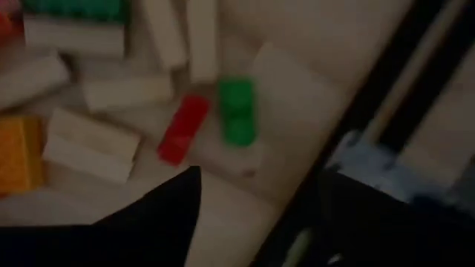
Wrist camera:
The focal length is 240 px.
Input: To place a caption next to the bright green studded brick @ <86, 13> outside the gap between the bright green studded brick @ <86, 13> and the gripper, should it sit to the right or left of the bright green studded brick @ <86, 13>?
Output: left
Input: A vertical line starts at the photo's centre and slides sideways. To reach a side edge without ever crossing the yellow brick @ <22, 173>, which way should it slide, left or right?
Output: right
